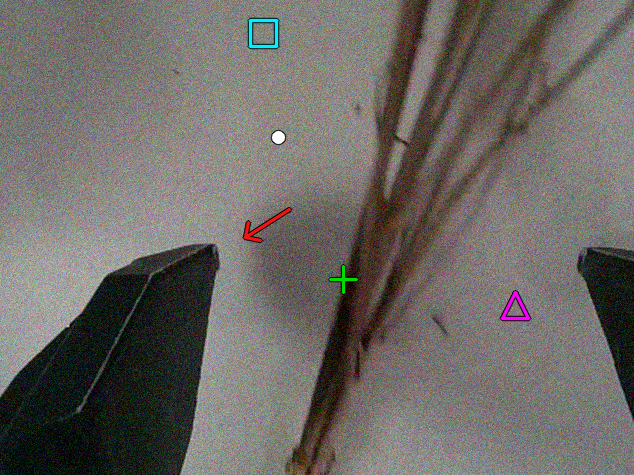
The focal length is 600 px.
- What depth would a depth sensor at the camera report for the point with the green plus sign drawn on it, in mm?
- The camera is separated from the point with the green plus sign drawn on it by 119 mm.
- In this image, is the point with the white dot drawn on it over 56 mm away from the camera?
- yes
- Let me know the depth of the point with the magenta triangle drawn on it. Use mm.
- In this image, the depth of the point with the magenta triangle drawn on it is roughly 113 mm.
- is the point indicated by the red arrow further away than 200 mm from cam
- no
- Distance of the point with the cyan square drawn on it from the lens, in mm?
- From the look of it, the point with the cyan square drawn on it is 120 mm from the camera.
